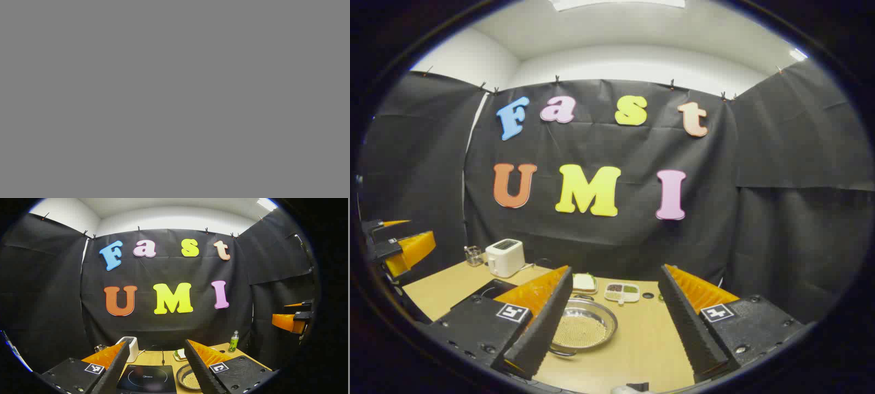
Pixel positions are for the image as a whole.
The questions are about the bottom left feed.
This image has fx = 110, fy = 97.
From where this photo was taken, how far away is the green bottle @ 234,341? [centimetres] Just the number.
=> 62.2
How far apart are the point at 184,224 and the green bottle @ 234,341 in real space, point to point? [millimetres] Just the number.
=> 1580
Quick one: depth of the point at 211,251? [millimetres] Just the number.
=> 1050
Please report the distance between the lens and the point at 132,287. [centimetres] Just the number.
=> 89.1
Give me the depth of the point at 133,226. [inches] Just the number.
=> 46.0
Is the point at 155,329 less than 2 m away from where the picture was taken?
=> yes
